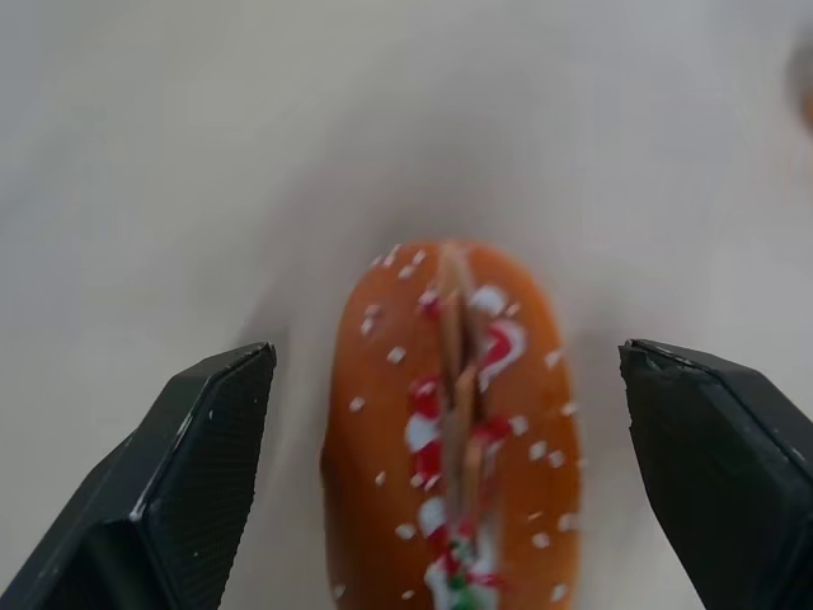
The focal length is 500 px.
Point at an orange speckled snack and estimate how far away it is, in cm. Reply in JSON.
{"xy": [410, 545], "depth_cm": 7.5}
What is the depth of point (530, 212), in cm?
13.3
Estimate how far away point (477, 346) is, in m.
0.09
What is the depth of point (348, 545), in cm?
8.1
